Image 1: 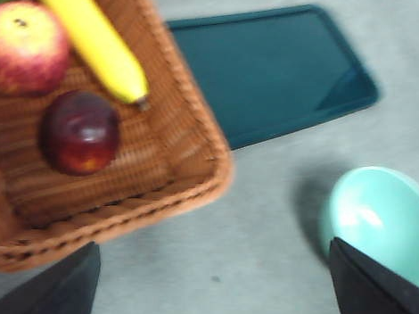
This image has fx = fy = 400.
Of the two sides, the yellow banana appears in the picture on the left.
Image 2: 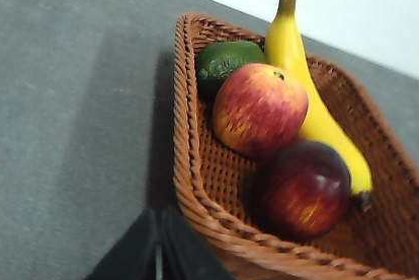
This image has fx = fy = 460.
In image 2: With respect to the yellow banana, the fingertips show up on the left side of the frame.
